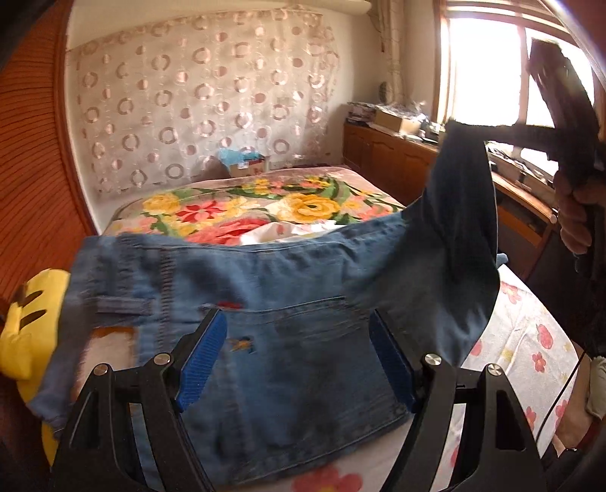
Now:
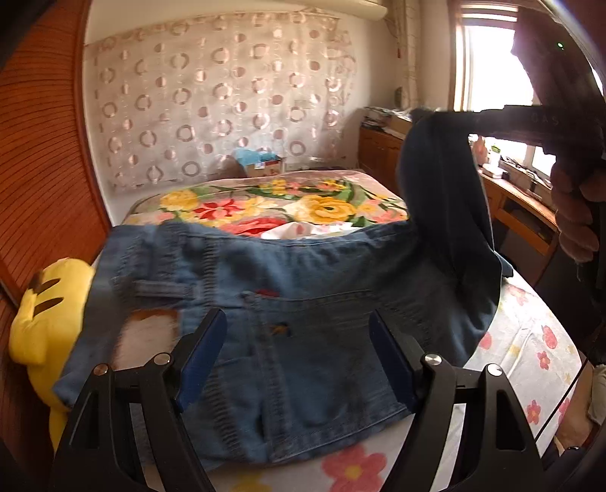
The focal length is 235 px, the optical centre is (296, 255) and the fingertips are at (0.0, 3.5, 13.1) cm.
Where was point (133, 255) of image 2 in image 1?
[94, 269]
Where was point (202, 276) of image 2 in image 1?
[160, 290]
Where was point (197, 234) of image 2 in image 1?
[153, 246]
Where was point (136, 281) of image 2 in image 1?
[97, 297]
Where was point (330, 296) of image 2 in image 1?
[299, 306]
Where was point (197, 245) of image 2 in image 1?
[153, 257]
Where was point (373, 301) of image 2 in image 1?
[347, 309]
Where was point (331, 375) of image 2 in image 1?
[296, 394]
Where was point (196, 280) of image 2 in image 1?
[154, 294]
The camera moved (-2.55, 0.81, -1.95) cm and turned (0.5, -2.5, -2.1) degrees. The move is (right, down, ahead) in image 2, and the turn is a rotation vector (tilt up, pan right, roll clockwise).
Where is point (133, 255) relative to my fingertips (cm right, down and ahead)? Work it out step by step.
Same point in image 1: (94, 269)
Lens distortion: too large to triangulate
Depth ≈ 23.6 cm
Right of the camera ≈ -19.9 cm
Down from the camera ≈ 0.0 cm
From the fingertips = (right, down, depth) - fingertips = (-19.9, 0.0, 23.6) - (0.0, 3.5, 13.1) = (-19.9, -3.5, 10.5) cm
Between the fingers? no
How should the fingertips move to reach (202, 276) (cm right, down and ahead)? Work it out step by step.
Same point in image 1: (160, 290)
Lens distortion: too large to triangulate
Depth ≈ 20.2 cm
Right of the camera ≈ -8.6 cm
Down from the camera ≈ 1.9 cm
From the fingertips = (right, down, depth) - fingertips = (-8.6, 1.9, 20.2) - (0.0, 3.5, 13.1) = (-8.6, -1.6, 7.1) cm
Between the fingers? no
